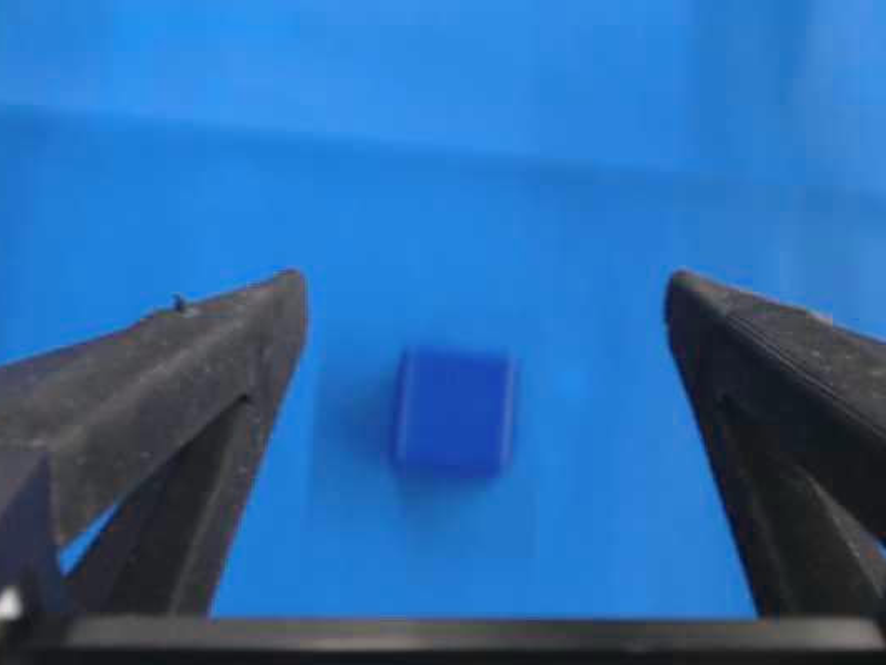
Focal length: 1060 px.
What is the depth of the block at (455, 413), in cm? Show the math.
Real size ≈ 3.8 cm
Endpoints: (394, 410), (512, 416)
Apparent size = √((512 - 394)² + (416 - 410)²) = 118 px
Depth = focal length · real size / apparent size = 1060 · 3.8 / 118 = 34.1 cm
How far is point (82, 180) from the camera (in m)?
0.396
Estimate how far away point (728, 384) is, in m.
0.136
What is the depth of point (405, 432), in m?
0.341
